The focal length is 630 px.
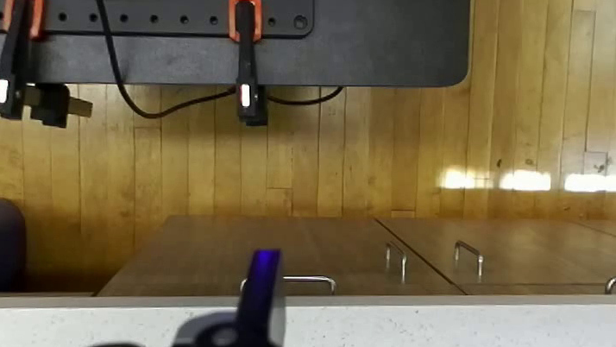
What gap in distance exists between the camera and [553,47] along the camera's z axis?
1.544 m

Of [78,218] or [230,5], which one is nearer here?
[230,5]

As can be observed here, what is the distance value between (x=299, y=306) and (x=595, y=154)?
4.152ft

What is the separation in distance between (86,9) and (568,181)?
135.0 cm

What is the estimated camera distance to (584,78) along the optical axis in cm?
155.7

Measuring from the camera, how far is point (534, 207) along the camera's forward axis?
5.176ft

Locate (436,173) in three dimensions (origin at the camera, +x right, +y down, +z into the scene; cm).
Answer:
(31.8, 0.2, 154.8)

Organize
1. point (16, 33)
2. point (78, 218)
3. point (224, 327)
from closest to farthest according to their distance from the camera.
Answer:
1. point (224, 327)
2. point (16, 33)
3. point (78, 218)

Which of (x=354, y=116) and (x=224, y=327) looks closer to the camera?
(x=224, y=327)

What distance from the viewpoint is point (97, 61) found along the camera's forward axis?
54.6cm

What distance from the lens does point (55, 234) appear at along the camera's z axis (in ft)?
4.816

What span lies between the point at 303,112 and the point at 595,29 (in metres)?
0.749

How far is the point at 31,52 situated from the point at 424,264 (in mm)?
595

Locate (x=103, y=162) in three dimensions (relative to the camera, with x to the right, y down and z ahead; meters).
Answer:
(-0.464, -0.023, 1.462)

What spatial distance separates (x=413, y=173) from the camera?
5.061ft

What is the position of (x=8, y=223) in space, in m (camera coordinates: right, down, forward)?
(-0.624, 0.107, 1.342)

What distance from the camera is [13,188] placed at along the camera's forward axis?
56.95 inches

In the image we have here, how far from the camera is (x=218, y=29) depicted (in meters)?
0.549

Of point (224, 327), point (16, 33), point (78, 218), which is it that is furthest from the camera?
point (78, 218)

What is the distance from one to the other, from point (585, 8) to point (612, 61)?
0.150m

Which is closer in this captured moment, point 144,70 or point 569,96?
point 144,70

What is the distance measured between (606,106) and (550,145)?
0.171m

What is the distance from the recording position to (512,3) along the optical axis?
1523mm
